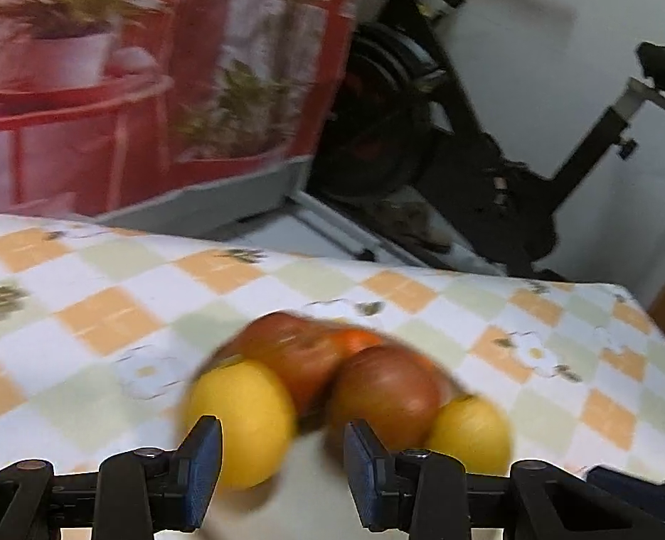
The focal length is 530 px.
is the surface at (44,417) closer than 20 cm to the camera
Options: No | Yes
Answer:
No
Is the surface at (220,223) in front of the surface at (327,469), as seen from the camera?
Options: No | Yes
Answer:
No
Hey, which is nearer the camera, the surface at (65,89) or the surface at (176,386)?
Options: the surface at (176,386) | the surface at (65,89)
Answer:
the surface at (176,386)
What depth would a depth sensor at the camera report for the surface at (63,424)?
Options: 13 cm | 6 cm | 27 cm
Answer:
27 cm
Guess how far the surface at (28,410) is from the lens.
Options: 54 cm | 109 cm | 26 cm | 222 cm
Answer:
26 cm
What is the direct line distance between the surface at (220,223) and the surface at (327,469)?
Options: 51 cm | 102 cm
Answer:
102 cm
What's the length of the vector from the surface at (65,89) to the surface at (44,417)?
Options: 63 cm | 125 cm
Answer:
63 cm
